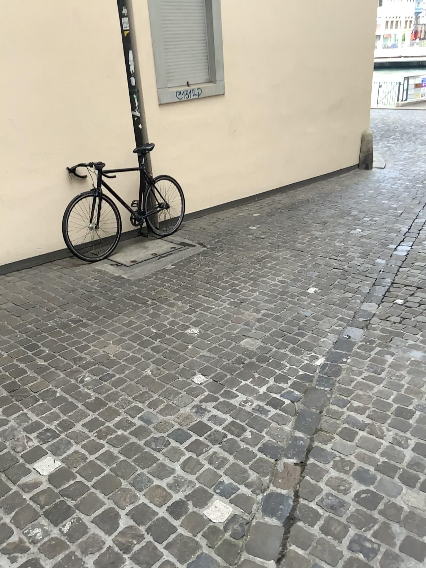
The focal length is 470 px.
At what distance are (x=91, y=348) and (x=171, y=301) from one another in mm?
854

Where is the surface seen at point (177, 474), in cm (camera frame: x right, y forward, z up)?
(-15, 200, -83)

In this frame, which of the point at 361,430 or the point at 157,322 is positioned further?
the point at 157,322

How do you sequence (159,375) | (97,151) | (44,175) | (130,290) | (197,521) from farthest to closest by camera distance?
(97,151) → (44,175) → (130,290) → (159,375) → (197,521)

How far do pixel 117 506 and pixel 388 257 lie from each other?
3497mm

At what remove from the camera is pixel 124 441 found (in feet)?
7.23

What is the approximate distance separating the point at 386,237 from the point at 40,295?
349 cm

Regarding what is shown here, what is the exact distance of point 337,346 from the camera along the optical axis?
118 inches

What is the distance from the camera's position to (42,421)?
2340mm

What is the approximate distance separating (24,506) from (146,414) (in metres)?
0.70

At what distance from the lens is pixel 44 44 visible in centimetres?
407

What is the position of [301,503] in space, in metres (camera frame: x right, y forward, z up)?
(0.35, 1.85, -0.89)

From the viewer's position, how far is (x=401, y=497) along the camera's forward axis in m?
1.85

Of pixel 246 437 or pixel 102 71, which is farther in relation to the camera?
pixel 102 71

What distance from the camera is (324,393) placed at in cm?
253

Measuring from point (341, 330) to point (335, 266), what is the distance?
48.2 inches

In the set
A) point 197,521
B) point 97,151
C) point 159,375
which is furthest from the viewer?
point 97,151

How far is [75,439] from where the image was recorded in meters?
2.22

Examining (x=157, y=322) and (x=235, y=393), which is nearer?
(x=235, y=393)

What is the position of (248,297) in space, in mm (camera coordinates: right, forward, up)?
(288, 3736, -154)

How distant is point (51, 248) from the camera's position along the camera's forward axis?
4602mm

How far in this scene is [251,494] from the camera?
6.24 ft

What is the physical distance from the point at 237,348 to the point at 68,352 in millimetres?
1064
